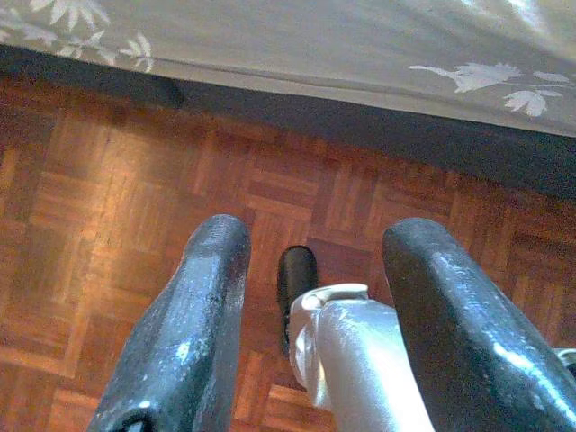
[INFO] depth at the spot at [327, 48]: 33cm
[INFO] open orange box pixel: Open orange box not visible
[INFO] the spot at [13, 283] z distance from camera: 66cm
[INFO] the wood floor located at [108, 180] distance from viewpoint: 67cm
